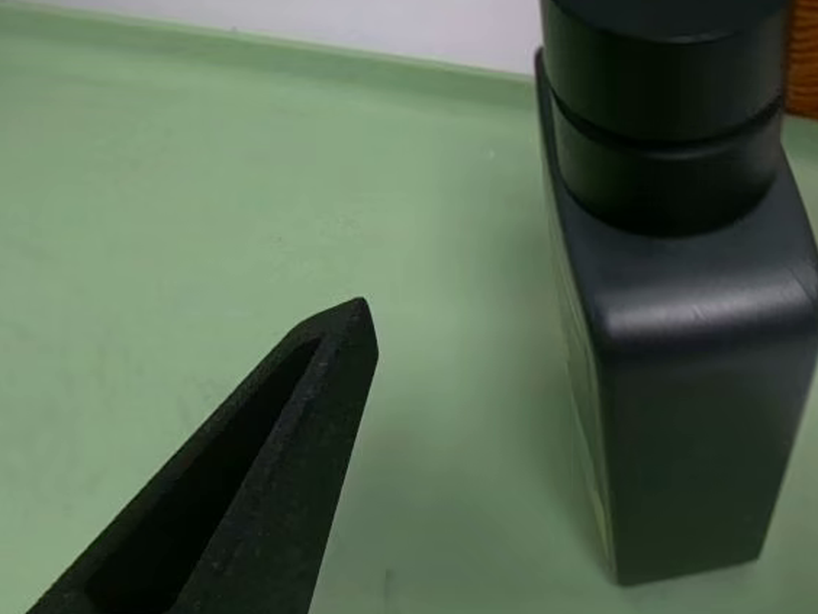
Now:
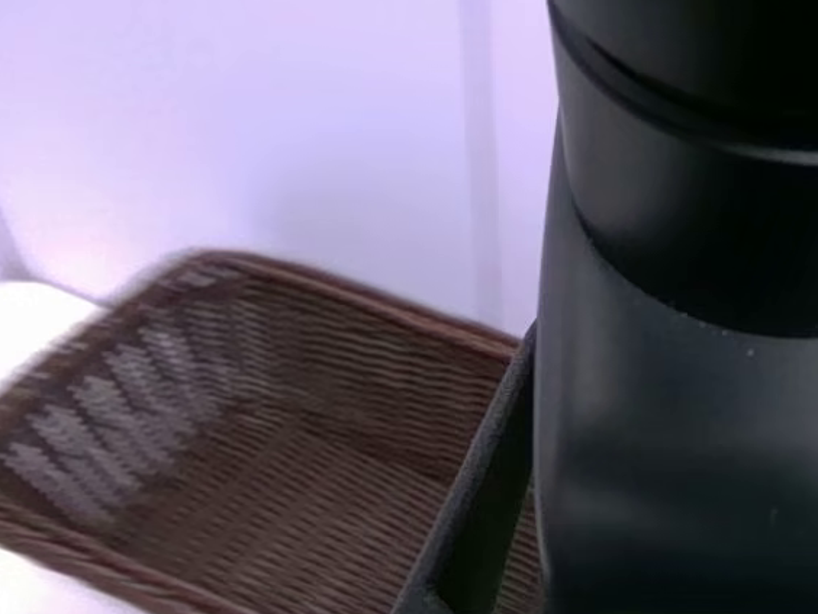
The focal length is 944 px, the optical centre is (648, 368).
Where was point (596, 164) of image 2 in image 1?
on the gripper
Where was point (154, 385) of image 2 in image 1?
out of view
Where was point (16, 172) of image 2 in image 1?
out of view
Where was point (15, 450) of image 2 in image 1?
out of view
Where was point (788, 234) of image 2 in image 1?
on the gripper
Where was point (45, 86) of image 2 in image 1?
out of view
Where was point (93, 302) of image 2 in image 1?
out of view
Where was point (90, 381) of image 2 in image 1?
out of view
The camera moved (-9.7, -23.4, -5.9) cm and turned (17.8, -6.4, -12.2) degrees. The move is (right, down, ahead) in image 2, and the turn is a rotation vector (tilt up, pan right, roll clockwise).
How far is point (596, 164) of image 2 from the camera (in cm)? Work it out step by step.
In image 1: it moves with the camera, so can't triangulate
Depth ≈ 6.0 cm
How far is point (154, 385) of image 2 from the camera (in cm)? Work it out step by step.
In image 1: out of view, so can't triangulate
Depth ≈ 50.1 cm
